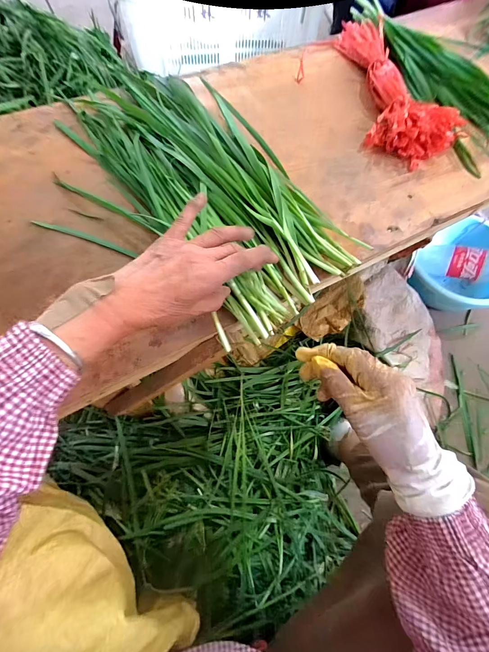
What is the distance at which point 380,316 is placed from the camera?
2.363ft

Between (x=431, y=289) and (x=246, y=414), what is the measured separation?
2.140 ft

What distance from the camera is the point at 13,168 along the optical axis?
0.397 metres

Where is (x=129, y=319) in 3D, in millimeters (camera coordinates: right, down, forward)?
(-86, -5, 225)

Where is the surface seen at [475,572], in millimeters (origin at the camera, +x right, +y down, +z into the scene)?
(157, 168, 203)

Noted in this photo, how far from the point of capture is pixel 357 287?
27.42 inches

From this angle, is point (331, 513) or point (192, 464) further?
point (331, 513)

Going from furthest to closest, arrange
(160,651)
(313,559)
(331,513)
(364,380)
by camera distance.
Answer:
(331,513) → (313,559) → (160,651) → (364,380)

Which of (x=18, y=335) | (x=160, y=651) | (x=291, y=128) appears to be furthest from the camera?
(x=291, y=128)

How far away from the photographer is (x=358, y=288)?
0.696 metres

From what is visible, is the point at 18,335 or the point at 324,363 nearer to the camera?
the point at 18,335

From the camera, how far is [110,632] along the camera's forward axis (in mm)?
265

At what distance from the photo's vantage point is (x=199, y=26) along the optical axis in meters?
0.865

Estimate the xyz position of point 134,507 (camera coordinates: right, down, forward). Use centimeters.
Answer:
(-18.9, 31.3, 51.5)

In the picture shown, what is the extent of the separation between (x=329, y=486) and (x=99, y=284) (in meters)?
0.662

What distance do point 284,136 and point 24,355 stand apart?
0.442 metres

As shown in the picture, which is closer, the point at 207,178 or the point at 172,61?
the point at 207,178

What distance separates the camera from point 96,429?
58.5 centimetres

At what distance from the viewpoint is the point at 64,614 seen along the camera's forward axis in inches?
10.41

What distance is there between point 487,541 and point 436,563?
40mm

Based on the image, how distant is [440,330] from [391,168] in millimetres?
570

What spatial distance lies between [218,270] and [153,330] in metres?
0.110

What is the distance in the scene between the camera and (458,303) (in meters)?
0.809
